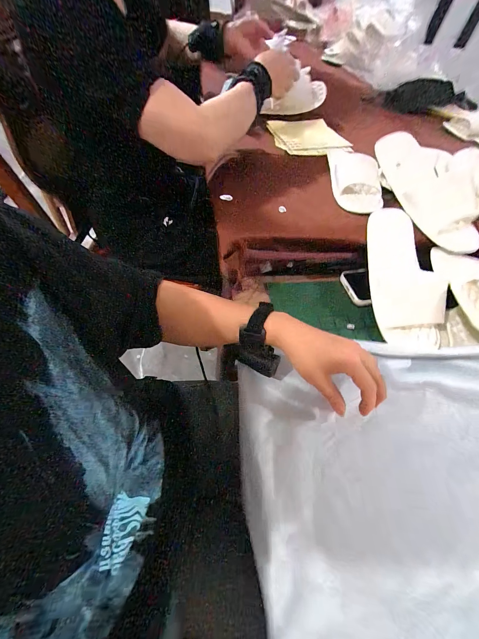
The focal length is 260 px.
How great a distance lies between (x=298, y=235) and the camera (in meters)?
0.47

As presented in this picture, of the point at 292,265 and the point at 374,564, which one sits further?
the point at 292,265

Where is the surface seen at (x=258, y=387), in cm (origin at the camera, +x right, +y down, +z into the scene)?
(2.8, 10.2, 38.7)

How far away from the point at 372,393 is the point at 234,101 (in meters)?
0.52

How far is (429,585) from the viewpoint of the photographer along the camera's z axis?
0.934ft

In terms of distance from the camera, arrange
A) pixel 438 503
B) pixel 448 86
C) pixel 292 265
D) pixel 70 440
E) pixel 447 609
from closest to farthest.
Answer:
pixel 70 440 → pixel 447 609 → pixel 438 503 → pixel 292 265 → pixel 448 86

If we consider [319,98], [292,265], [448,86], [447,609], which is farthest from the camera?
[448,86]

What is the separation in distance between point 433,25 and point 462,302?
6.997ft

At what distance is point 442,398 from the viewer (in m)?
0.40

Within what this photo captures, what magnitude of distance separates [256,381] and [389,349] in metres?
0.23

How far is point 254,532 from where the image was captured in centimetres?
30.7

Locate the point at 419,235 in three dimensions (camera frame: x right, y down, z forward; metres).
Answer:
(0.323, -0.151, 0.461)

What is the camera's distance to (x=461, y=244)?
476mm

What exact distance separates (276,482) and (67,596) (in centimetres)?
22.7

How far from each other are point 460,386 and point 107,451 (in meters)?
0.50

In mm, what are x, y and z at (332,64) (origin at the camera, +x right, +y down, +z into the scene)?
(385, -1052, 1060)

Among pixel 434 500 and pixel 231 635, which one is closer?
pixel 231 635

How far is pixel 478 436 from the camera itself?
1.225ft

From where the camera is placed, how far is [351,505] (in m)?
0.31

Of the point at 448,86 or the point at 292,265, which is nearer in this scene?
the point at 292,265

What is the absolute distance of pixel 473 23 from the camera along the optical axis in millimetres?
1524

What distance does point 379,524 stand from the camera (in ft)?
1.01

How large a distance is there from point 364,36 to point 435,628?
4.997 ft
